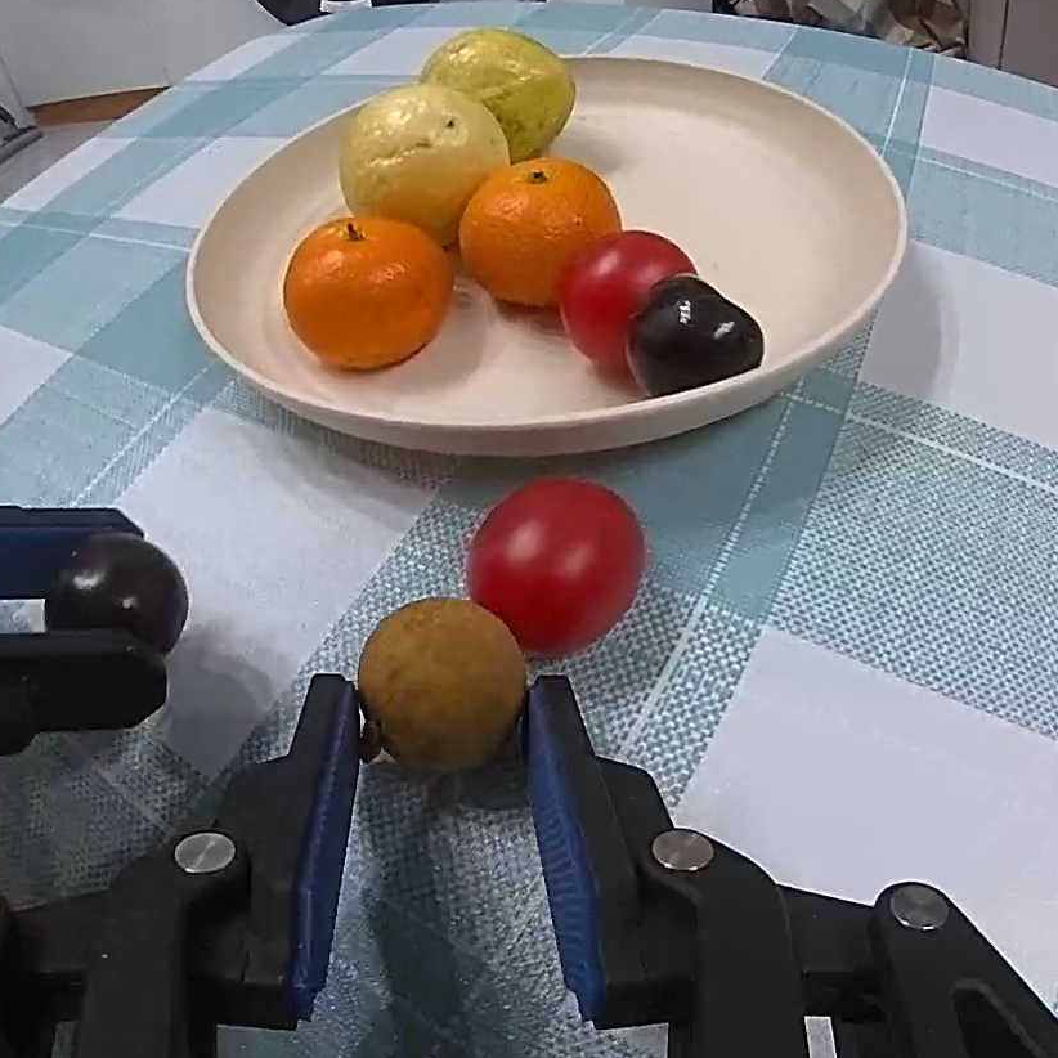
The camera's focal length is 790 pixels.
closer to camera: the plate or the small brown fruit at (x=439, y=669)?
The small brown fruit.
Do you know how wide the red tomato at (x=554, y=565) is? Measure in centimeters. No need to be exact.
About 3 cm.
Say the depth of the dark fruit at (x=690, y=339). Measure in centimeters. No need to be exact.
About 14 cm.
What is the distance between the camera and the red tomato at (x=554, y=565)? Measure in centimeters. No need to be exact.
About 12 cm.
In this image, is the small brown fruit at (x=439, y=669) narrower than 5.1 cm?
Yes.
